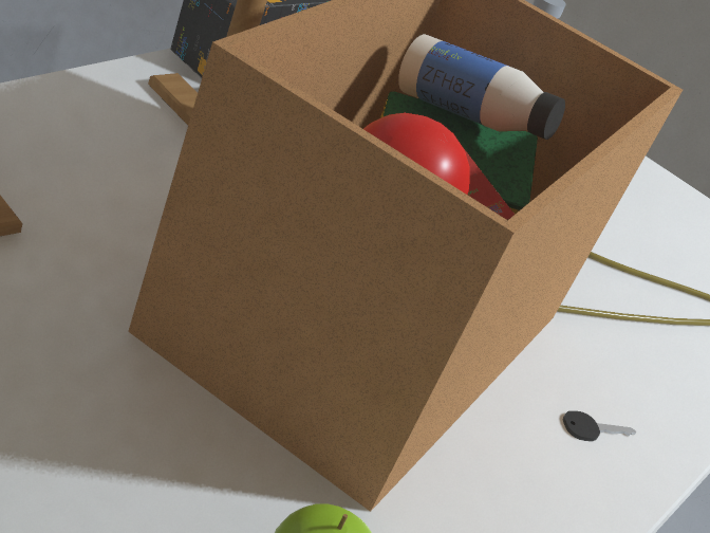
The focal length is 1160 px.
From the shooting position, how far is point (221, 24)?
102.7 centimetres

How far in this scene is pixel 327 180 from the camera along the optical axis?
0.636 meters

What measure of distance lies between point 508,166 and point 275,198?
22.5 centimetres

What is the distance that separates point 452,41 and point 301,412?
0.338 metres

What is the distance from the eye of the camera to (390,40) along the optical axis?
84.5 centimetres

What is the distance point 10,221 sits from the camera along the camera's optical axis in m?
0.794

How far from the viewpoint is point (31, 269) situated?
781mm

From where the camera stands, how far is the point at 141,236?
0.850 meters

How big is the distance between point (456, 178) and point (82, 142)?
1.215 feet

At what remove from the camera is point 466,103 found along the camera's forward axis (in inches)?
31.63

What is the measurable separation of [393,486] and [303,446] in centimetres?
6.4

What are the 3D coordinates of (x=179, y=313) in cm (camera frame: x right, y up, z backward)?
(-11.2, -3.0, -73.4)

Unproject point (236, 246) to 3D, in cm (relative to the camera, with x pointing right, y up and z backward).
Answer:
(-7.1, 1.2, -68.8)

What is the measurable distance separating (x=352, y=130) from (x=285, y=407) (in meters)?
0.193

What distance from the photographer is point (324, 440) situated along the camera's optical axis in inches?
27.91

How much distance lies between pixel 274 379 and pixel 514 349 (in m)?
0.216

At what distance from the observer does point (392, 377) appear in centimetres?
66.3

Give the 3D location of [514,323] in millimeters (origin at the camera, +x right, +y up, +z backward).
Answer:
(106, -38, -772)
